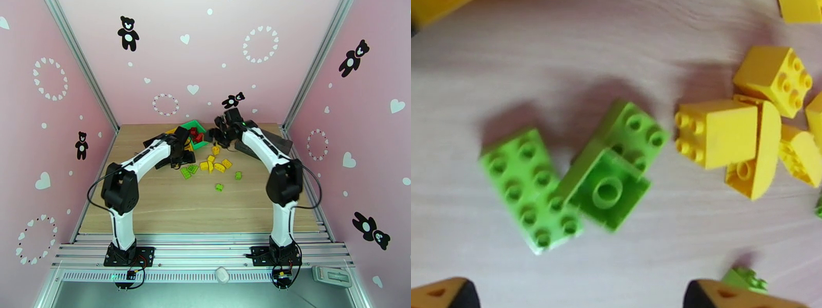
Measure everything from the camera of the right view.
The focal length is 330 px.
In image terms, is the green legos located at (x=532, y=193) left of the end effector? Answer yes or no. yes
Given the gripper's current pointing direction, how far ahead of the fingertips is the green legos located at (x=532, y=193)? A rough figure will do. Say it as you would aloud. seven centimetres
